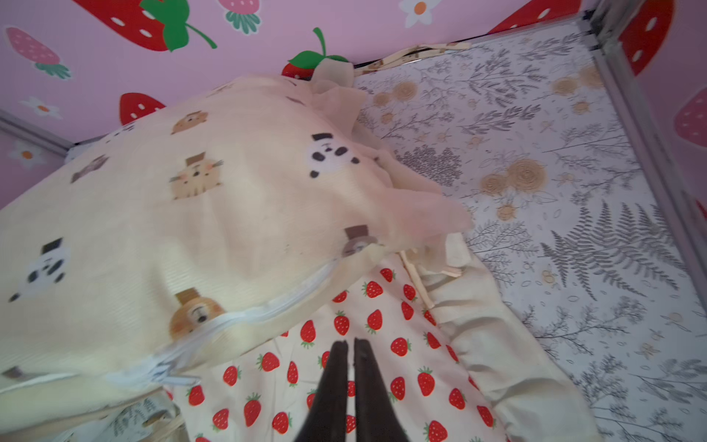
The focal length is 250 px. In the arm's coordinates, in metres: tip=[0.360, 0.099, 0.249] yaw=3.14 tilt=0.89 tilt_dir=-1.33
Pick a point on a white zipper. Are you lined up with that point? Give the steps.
White zipper: pixel (245, 316)
Where the gripper would land if lowered straight down: (398, 341)
Error right in the picture ≈ -0.058 m
Error up in the picture ≈ 0.015 m
Picture right, in the arm's axes = (cos(yaw), sin(yaw)) = (cos(3.14), sin(3.14)) = (-1.000, 0.002)
Picture up, in the arm's axes = (-sin(yaw), cos(yaw)) = (-0.002, -1.000)
Move = error right × picture right + error up × picture up = -0.058 × (-1.000, 0.002) + 0.015 × (-0.002, -1.000) = (0.058, -0.015) m
Target = tip + move = (0.360, 0.099) + (0.058, -0.015) = (0.418, 0.084) m
Distance to move = √(0.058² + (-0.015)²) = 0.060 m
Lined up (within 0.02 m)? 0.060 ≥ 0.02, so no
